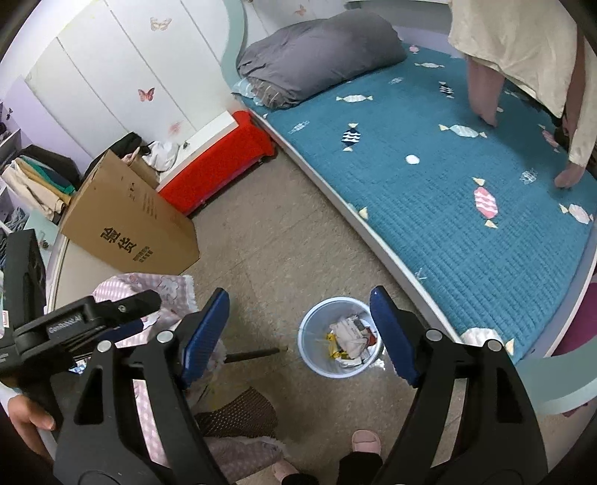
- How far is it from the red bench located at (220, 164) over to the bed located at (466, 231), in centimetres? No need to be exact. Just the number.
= 137
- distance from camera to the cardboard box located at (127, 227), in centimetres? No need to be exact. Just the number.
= 96
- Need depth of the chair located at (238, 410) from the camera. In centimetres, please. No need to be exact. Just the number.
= 48
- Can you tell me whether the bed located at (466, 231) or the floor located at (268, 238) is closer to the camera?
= bed
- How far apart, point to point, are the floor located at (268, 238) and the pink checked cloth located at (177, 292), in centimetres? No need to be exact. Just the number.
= 65
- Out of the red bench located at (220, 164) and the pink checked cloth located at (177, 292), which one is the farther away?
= red bench
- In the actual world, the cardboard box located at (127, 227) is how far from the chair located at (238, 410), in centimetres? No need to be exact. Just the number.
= 102
